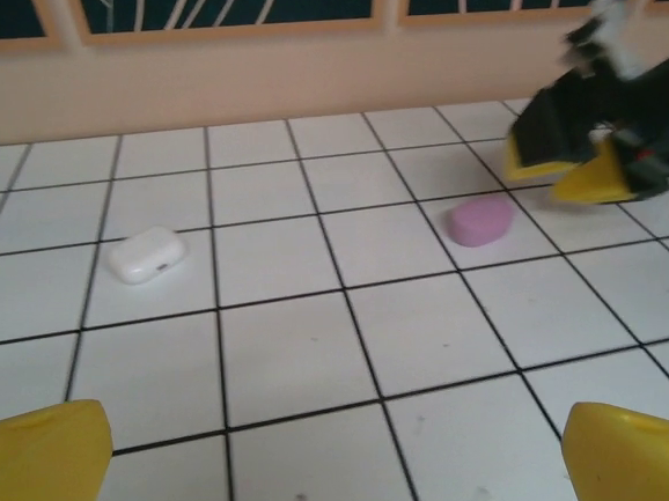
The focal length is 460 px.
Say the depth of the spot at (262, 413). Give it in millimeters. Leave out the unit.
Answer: 287
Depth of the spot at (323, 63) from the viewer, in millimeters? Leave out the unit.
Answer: 556
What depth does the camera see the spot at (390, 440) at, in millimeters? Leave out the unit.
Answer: 276
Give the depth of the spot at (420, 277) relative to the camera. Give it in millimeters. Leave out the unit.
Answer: 382
